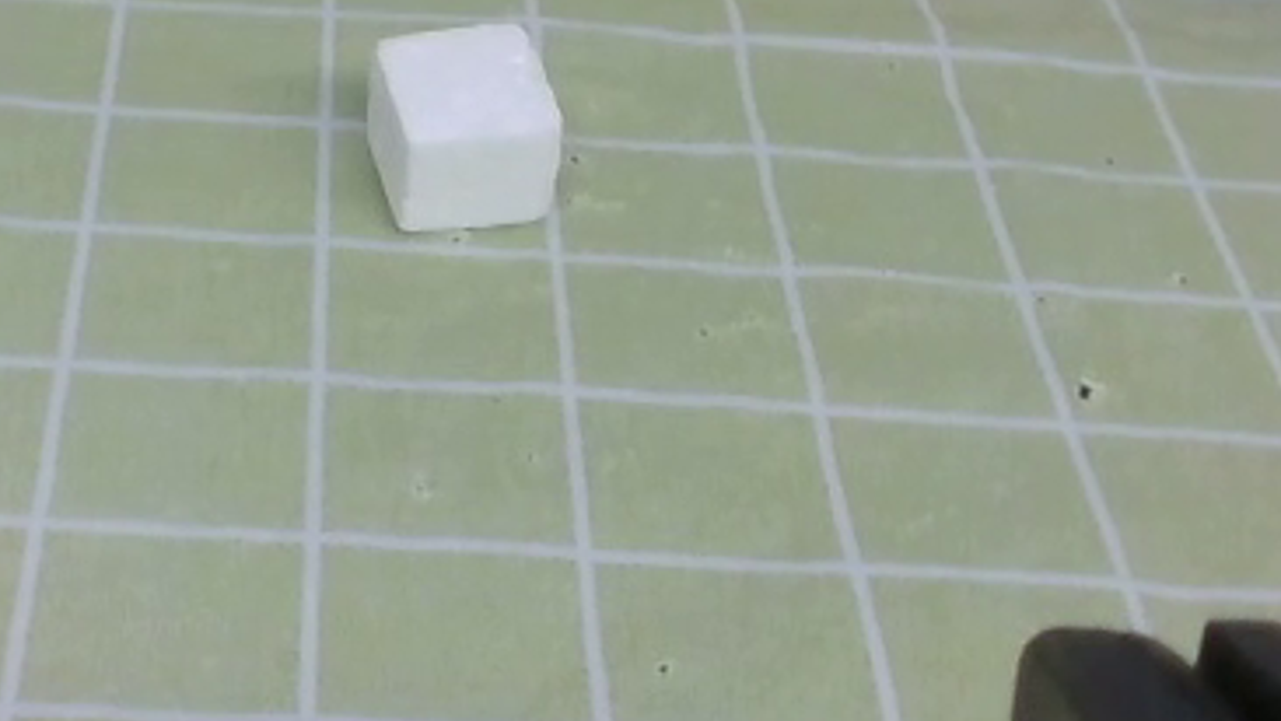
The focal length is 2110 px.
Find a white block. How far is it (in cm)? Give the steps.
Location: (460, 113)
Edges: (453, 29), (476, 227)
Apparent size = √((476 − 453)² + (227 − 29)²) = 199 px
Real size ≈ 4.4 cm
Depth = focal length × real size / apparent size = 2110 × 4.4 / 199 = 46.7 cm
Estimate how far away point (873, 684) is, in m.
0.373
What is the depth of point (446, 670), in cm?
36.9
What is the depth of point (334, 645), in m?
0.371
